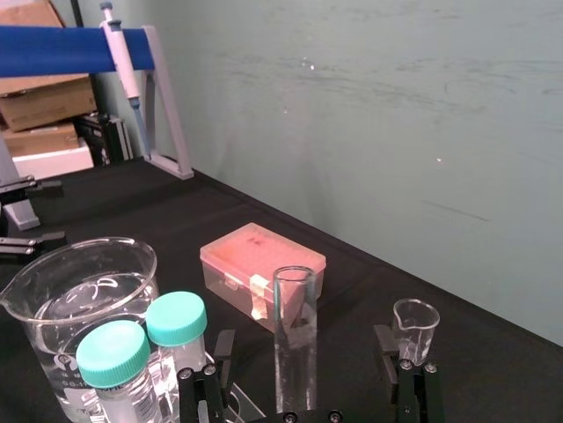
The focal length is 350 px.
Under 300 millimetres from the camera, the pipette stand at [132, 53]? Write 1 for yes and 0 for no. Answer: 0
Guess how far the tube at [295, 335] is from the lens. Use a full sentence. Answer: The estimated depth of the tube at [295, 335] from the camera is 145 millimetres.
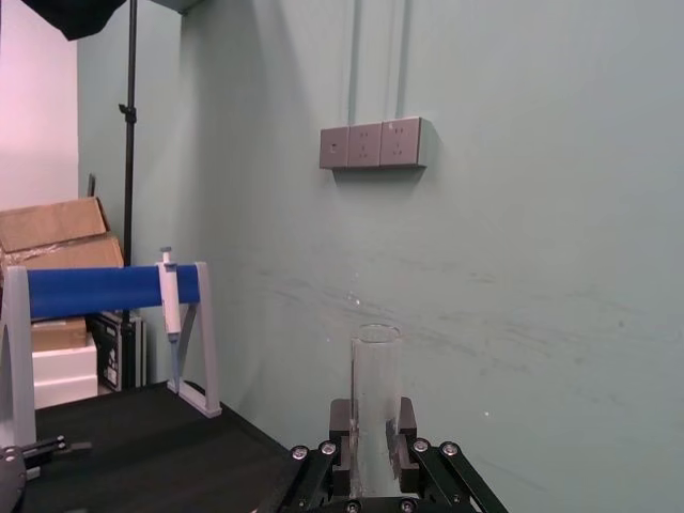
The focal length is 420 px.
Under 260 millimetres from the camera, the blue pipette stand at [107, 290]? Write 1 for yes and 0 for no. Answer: 0
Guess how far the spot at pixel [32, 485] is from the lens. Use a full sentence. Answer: The estimated depth of the spot at pixel [32, 485] from the camera is 553 millimetres.
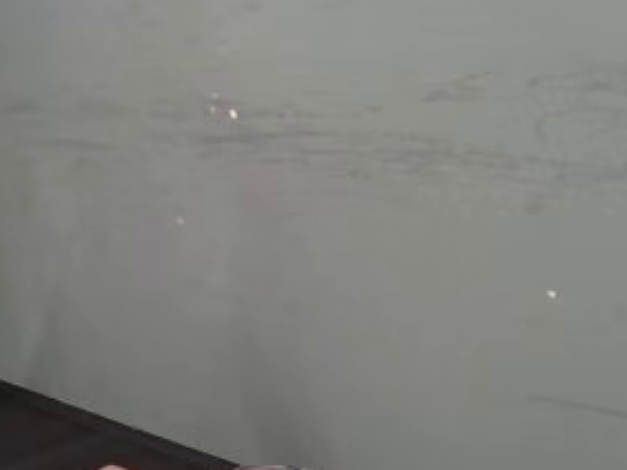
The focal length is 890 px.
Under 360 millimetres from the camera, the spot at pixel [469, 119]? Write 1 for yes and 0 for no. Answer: 0
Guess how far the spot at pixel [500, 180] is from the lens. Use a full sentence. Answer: The estimated depth of the spot at pixel [500, 180] from the camera is 720 millimetres.
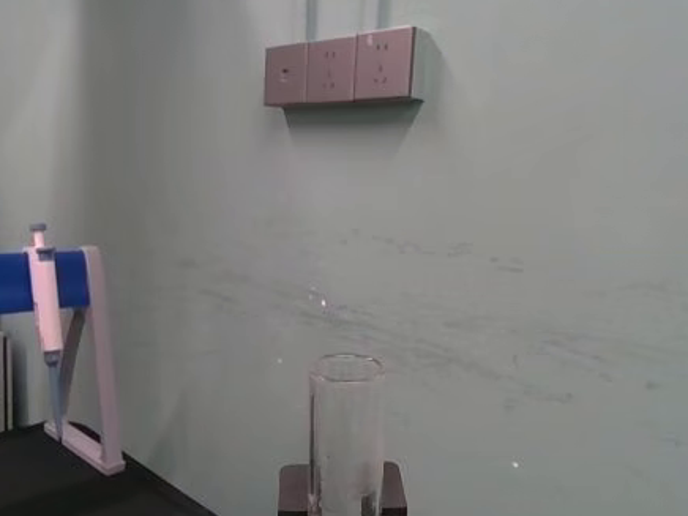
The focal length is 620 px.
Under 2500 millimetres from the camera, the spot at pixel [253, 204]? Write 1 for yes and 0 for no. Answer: 1
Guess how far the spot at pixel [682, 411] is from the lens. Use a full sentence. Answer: The estimated depth of the spot at pixel [682, 411] from the camera is 634 millimetres.
